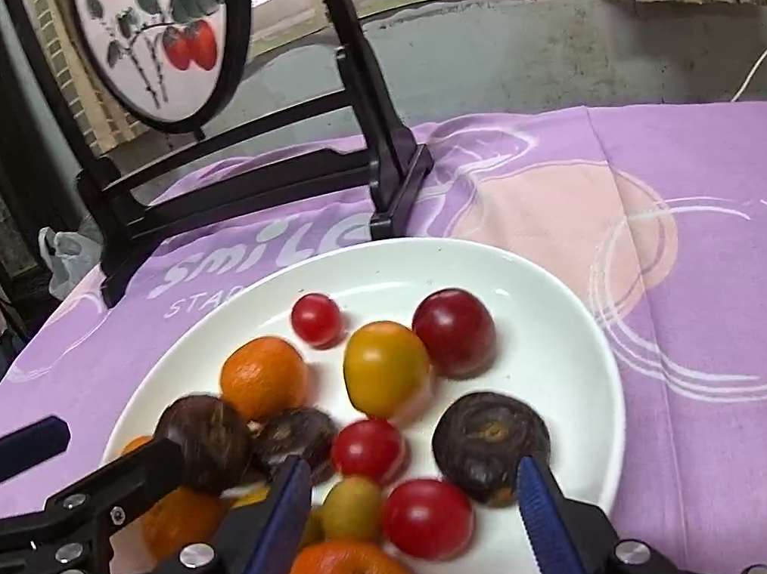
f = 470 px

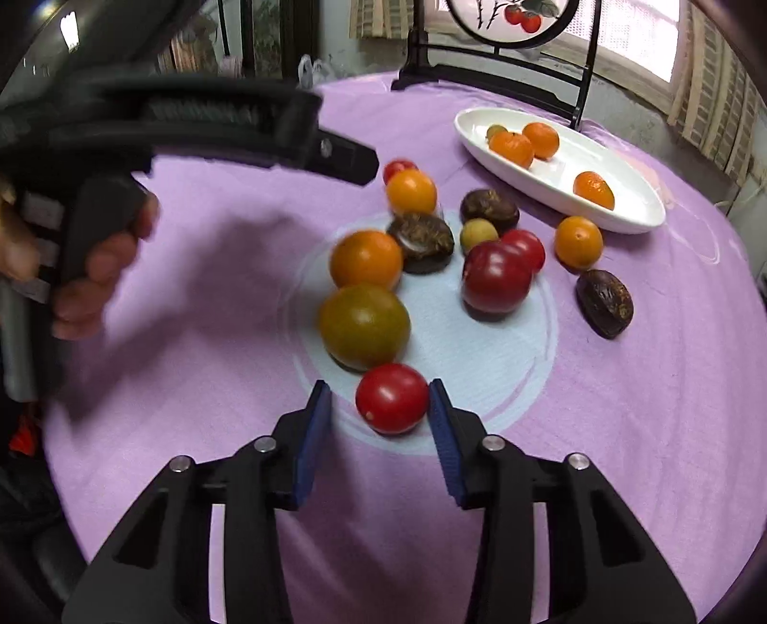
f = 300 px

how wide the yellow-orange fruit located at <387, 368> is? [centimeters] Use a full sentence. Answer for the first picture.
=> To fit around the yellow-orange fruit located at <387, 368>, the fingers should spread 3.9 centimeters.
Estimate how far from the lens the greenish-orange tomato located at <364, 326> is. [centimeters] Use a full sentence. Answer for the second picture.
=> The greenish-orange tomato located at <364, 326> sits 11.5 centimeters from the camera.
